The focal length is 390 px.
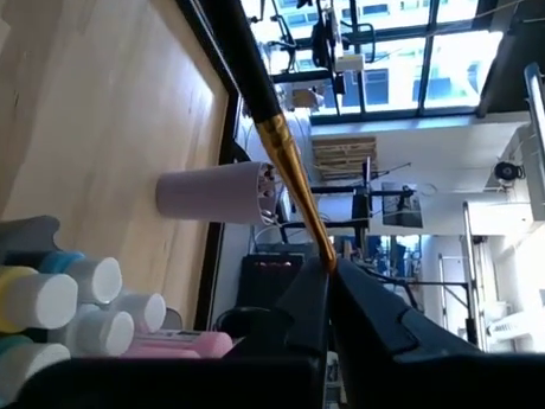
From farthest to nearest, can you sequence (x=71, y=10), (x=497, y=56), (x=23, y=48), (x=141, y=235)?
(x=497, y=56) > (x=141, y=235) > (x=71, y=10) > (x=23, y=48)

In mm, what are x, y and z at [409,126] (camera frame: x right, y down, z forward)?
(1675, -954, 4577)

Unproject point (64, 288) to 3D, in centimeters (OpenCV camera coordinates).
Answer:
(-10.5, 4.3, 20.1)

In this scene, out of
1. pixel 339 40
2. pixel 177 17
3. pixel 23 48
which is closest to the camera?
pixel 23 48

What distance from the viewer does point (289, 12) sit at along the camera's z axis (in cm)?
383.6

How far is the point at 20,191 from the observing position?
294 millimetres

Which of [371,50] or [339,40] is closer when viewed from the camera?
[339,40]

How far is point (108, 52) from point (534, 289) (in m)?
4.90

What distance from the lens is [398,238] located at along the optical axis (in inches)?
192.02

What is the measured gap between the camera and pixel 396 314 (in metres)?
0.07

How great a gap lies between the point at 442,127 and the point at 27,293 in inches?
190.51

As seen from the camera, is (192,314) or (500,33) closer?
(192,314)

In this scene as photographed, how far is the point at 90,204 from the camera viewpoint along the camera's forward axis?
0.36m

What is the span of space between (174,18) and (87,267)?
0.40 m

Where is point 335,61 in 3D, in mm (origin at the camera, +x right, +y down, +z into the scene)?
(466, -1042, 2763)

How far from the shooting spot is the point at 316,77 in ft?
10.78

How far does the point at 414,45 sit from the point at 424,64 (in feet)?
0.84

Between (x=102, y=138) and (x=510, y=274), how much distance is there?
513.0cm

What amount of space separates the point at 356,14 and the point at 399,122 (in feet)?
4.76

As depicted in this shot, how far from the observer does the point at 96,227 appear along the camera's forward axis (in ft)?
1.21

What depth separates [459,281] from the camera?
457.1 centimetres

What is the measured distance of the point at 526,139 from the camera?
4.16 metres

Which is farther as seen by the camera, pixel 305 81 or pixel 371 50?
pixel 371 50
